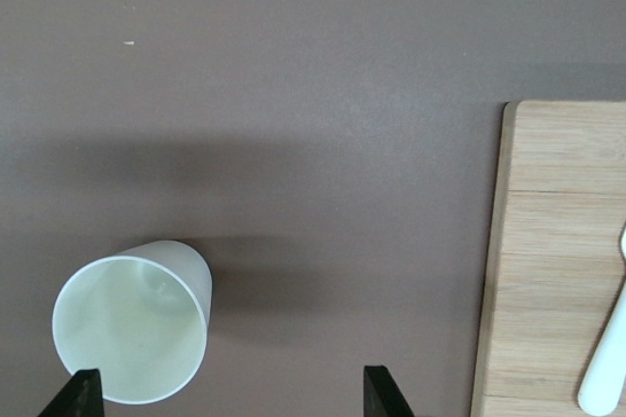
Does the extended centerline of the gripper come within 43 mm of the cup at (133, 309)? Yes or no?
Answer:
No.
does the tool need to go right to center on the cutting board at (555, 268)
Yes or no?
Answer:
Yes.
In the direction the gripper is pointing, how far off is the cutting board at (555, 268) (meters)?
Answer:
Something like 0.098 m.
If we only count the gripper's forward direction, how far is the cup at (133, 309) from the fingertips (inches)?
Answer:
Still 4.5 in.
